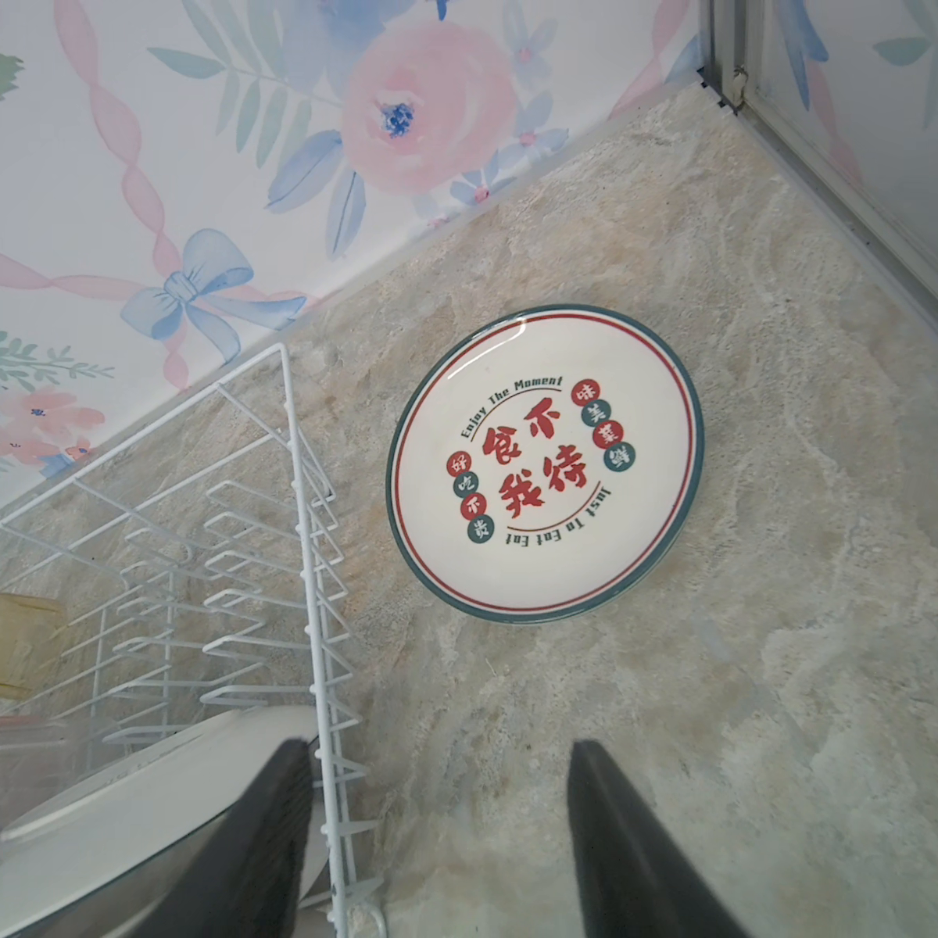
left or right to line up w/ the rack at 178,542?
Left
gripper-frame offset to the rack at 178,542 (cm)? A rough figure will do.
Left: 23 cm, then down: 18 cm, then forward: 33 cm
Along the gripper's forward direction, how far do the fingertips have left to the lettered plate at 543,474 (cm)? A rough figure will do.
Approx. 23 cm
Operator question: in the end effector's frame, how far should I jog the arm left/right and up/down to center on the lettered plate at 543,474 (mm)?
Right: 69 mm, then down: 63 mm
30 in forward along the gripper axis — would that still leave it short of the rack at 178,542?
No
